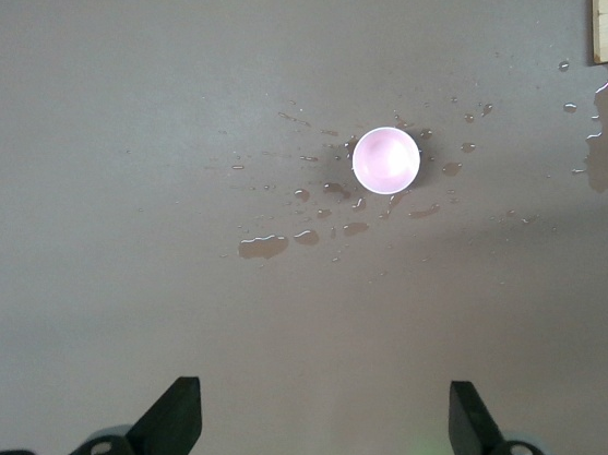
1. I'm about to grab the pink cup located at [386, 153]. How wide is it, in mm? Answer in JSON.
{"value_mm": 77}
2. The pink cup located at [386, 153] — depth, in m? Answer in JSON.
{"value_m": 0.502}
